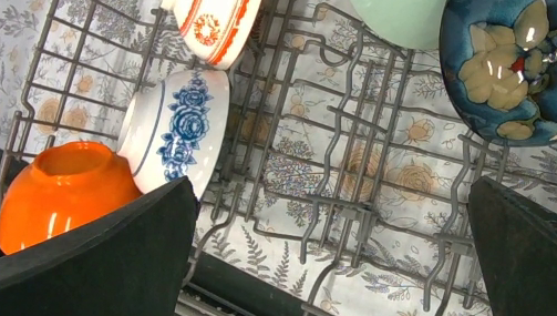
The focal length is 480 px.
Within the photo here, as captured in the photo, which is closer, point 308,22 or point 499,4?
point 499,4

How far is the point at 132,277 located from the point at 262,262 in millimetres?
297

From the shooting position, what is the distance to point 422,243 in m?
0.340

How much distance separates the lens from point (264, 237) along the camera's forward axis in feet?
1.316

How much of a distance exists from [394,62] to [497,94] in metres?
0.140

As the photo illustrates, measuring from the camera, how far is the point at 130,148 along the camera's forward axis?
0.354 metres

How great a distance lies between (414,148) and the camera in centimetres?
33.9

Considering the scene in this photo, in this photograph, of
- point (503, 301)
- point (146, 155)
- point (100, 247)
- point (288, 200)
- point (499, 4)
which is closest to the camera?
point (100, 247)

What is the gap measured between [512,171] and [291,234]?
175 mm

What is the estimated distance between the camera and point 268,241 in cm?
39.9

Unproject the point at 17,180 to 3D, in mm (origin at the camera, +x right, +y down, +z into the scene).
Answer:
(-193, 16, 381)

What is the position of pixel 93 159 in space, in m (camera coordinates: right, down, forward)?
(-0.144, 0.000, 0.395)

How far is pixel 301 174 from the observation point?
39.2cm

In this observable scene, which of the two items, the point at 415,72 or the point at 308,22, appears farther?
the point at 308,22

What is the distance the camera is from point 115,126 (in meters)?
0.494

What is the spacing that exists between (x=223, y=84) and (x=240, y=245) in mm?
139

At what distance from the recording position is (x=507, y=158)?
12.54 inches

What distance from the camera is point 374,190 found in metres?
0.351

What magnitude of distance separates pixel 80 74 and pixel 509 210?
506 mm

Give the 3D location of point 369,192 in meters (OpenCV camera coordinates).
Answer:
(0.070, 0.026, 0.363)

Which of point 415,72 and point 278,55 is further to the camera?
point 278,55

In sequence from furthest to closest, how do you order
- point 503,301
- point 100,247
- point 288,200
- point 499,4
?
point 288,200 → point 499,4 → point 503,301 → point 100,247

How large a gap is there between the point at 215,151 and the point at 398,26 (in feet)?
0.487
